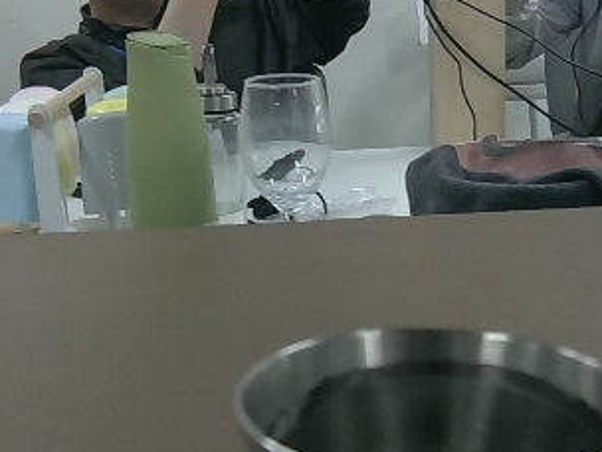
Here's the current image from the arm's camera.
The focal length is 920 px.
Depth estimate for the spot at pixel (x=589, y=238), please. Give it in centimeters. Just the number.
60.9
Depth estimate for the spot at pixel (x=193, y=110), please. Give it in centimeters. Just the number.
71.5
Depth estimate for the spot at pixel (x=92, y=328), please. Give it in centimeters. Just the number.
51.0
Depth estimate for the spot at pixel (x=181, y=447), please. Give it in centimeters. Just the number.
38.8
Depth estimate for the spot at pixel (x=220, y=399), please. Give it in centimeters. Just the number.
42.5
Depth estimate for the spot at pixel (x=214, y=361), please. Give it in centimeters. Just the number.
46.2
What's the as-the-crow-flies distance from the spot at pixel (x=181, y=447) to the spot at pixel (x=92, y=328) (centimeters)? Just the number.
14.3
